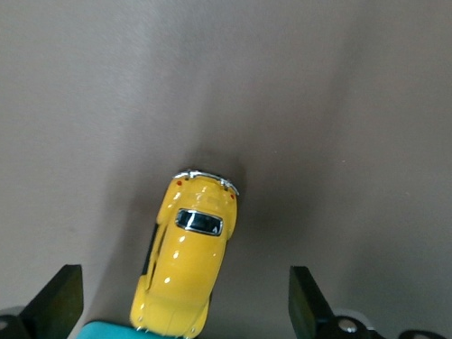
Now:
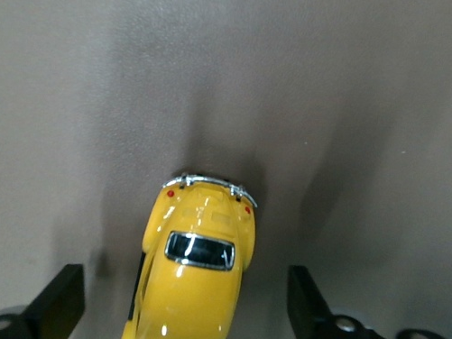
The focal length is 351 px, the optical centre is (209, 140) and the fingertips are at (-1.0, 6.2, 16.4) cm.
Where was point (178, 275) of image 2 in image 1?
[182, 240]
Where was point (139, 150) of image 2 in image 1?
[158, 144]
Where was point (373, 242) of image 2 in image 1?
[321, 226]
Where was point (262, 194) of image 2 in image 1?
[242, 187]
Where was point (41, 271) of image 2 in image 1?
[78, 237]
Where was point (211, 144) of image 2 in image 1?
[209, 149]
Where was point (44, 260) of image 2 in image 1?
[82, 228]
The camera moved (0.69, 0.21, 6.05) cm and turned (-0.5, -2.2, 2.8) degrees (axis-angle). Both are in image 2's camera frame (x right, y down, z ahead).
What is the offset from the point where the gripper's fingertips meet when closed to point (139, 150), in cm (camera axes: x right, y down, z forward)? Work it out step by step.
Match in image 1: (158, 144)
Lens distortion: small
Corrected for the turn = (158, 144) rotated by (0.5, 2.2, -2.8) degrees = (172, 143)
Shift in x = 172 - 139 = 33 px
Pixels from centre = 172 - 209 = -37 px
Depth = (focal length * move right - pixels from centre * move ahead) / shift = (351 * 0.69 - (-37) * 6.05) / 33 = (242.19 - (-223.85)) / 33 = 466.04 / 33 = 14.1 cm
Right of the camera = (x - centre x) * depth / focal length = (139 - 209) * 14.1 / 351 = -2.8 cm
Down from the camera = (y - centre y) * depth / focal length = (150 - 140) * 14.1 / 351 = 0.4 cm
Offset = (right, down, depth) - fingertips = (-2.8, 0.4, 14.1) - (-1.0, 6.2, 16.4) = (-1.8, -5.8, -2.3) cm
Would the fingertips close on that exact spot? no
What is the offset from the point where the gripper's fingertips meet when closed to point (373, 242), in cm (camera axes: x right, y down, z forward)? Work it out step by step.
Match in image 1: (321, 226)
Lens distortion: small
Corrected for the turn = (321, 226) rotated by (0.5, 2.2, -2.8) degrees = (340, 218)
Shift in x = 340 - 373 = -33 px
Pixels from centre = 340 - 209 = 131 px
Depth = (focal length * move right - pixels from centre * move ahead) / shift = (351 * 0.69 - 131 * 6.05) / (-33) = (242.19 - 792.55) / (-33) = -550.36 / (-33) = 16.7 cm
Right of the camera = (x - centre x) * depth / focal length = (373 - 209) * 16.7 / 351 = 7.8 cm
Down from the camera = (y - centre y) * depth / focal length = (242 - 140) * 16.7 / 351 = 4.9 cm
Offset = (right, down, depth) - fingertips = (7.8, 4.9, 16.7) - (-1.0, 6.2, 16.4) = (8.8, -1.3, 0.3) cm
Would the fingertips close on that exact spot? no
